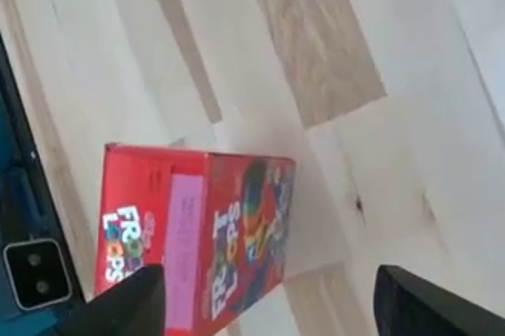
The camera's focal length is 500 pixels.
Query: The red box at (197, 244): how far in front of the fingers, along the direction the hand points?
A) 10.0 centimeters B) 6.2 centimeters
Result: B
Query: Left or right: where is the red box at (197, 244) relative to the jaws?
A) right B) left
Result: B
